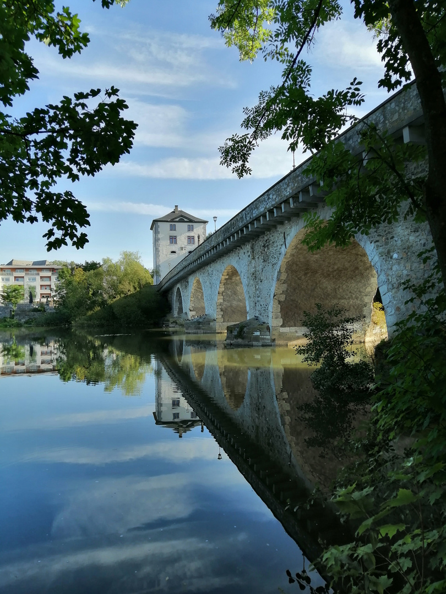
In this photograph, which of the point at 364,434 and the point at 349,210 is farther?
the point at 364,434

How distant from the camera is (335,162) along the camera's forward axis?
349cm

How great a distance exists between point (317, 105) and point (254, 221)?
10.1 m

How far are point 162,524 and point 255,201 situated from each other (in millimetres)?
11564

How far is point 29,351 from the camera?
17.0m

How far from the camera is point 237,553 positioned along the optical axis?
2615mm

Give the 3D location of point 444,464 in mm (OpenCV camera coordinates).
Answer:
(973, 736, 1917)

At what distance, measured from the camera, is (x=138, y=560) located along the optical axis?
2566 mm

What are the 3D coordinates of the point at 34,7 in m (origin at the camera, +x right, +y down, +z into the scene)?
(-1.58, -2.43, 3.67)

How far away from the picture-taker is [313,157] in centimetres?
376

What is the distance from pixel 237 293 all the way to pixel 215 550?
19.3 metres

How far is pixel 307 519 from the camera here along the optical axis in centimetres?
294

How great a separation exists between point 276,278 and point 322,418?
8.46m

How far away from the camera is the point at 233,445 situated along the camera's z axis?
4613 millimetres

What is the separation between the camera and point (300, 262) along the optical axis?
13.2 m

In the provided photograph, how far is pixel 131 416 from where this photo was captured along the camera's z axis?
6.04 m

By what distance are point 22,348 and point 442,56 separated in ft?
62.7

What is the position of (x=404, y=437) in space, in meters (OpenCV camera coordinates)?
(1.73, 1.34, 4.15)

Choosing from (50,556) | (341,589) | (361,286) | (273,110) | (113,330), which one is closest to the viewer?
(341,589)

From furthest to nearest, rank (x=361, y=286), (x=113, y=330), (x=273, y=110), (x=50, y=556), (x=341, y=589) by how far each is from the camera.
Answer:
(x=113, y=330) > (x=361, y=286) > (x=273, y=110) > (x=50, y=556) > (x=341, y=589)

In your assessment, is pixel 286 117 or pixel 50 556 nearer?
pixel 50 556

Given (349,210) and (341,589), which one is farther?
(349,210)

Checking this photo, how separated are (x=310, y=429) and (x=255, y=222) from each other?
368 inches
